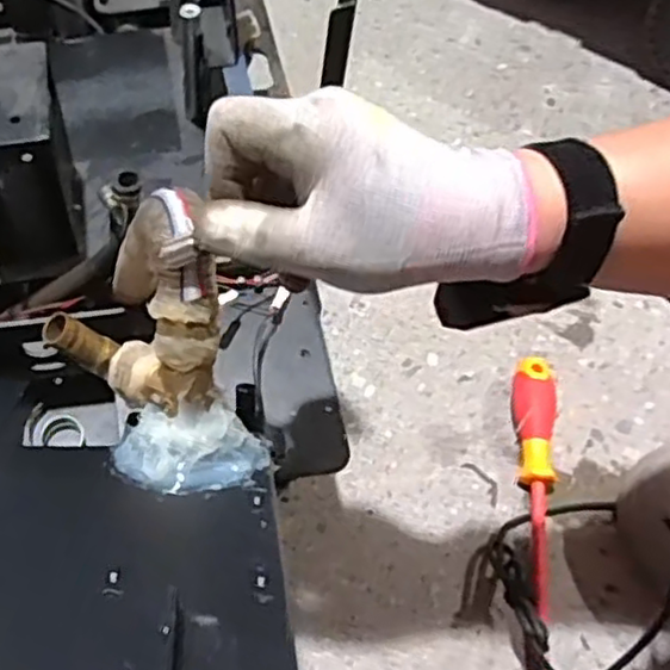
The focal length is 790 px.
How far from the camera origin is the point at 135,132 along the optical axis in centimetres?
62.8

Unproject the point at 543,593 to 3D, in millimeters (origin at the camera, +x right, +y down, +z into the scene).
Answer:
(150, 197, 647)

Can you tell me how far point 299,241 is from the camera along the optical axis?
0.335 metres

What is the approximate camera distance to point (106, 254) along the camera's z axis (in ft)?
1.692

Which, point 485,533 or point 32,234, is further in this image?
point 485,533

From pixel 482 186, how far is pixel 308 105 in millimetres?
82

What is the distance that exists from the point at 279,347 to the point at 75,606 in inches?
11.64

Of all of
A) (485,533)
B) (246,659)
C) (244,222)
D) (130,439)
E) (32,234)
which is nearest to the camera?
(246,659)

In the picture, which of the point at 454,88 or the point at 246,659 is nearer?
the point at 246,659

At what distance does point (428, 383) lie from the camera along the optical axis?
739 millimetres

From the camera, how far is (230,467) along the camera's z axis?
38.9 cm

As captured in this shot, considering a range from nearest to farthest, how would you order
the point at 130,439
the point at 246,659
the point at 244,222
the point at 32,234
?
the point at 246,659, the point at 244,222, the point at 130,439, the point at 32,234

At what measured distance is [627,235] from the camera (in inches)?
14.59

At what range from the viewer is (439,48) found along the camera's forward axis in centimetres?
98.0

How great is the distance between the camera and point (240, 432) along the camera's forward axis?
41.0 centimetres

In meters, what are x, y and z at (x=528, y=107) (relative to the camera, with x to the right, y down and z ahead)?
(0.198, -0.245, 0.930)

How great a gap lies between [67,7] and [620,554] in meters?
0.643

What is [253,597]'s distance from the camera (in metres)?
0.302

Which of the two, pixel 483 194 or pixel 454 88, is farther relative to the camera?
pixel 454 88

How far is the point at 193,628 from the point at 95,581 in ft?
0.159

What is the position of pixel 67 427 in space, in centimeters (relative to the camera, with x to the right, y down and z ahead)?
(-19.6, 6.8, 55.1)

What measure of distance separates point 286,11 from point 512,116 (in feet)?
1.004

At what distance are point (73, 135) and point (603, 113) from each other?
585mm
